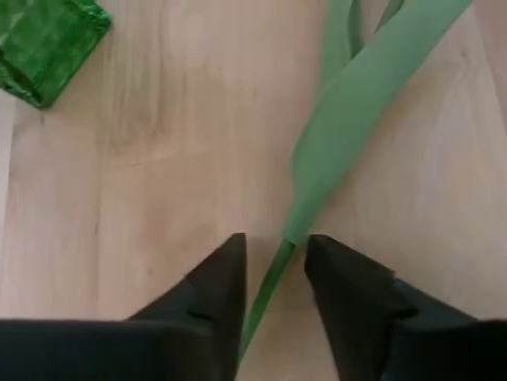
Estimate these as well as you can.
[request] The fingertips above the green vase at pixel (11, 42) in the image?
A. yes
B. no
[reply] B. no
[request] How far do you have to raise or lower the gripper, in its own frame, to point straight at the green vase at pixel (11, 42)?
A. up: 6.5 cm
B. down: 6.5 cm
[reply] A. up: 6.5 cm
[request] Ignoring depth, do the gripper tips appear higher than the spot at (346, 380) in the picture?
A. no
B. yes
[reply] B. yes
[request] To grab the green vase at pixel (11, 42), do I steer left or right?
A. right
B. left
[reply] B. left
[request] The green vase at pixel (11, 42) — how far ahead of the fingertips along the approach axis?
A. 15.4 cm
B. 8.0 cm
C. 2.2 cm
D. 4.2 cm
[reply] D. 4.2 cm
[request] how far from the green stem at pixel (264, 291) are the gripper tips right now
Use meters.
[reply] 0.013 m
